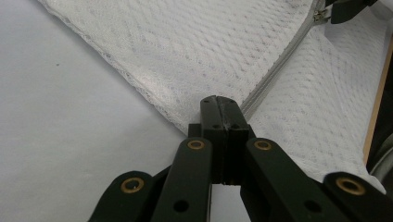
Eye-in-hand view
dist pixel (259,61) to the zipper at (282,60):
20 mm.
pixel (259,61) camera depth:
138 mm.
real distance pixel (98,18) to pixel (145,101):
51 mm.
